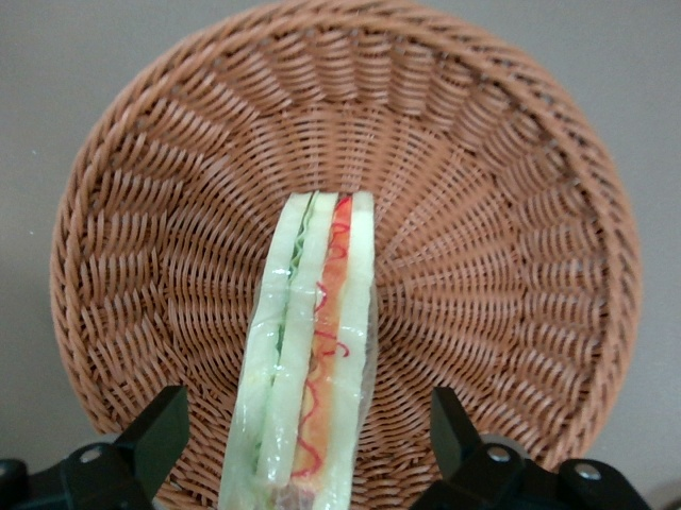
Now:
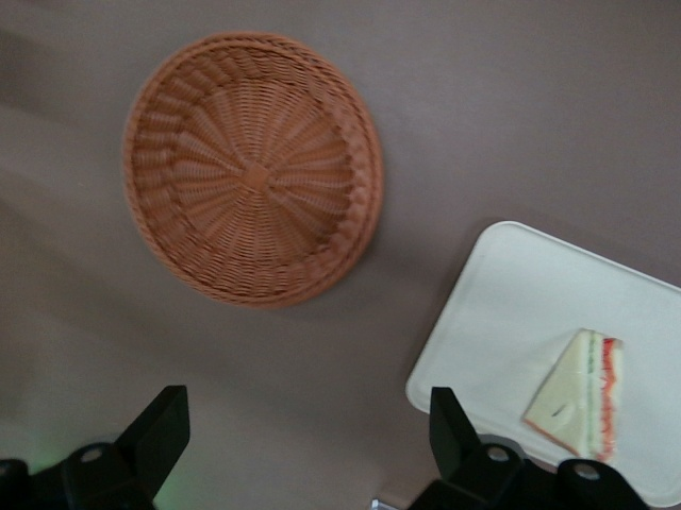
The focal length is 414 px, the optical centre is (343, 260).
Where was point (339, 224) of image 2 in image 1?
hidden
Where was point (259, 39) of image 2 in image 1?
[480, 49]
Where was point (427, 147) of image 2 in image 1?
[649, 339]
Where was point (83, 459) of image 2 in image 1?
on the gripper
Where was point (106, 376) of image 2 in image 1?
out of view
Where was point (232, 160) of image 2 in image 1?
hidden
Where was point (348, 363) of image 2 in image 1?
out of view
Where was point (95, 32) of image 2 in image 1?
out of view
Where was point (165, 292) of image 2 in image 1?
[70, 424]
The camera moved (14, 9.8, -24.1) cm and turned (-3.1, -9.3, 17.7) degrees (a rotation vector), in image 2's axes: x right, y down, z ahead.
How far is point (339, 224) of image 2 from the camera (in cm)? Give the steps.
In image 1: hidden, so can't triangulate
Depth by eye ≈ 47.8 cm
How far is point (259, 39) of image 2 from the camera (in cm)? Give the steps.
In image 1: (480, 49)
Lens distortion: small
With the camera's turn undone = (480, 49) rotated by (3.1, 9.3, -17.7) degrees = (481, -39)
Disparity in x = 481 − 259 = 222 px
Pixels from centre = 481 − 343 = 138 px
Depth = (focal length × move right − pixels from centre × move ahead) ÷ disparity = (414 × 14 − 138 × (-24.1)) ÷ 222 = (5796 − (-3325.8)) ÷ 222 = 9121.8 ÷ 222 = 41.1 cm
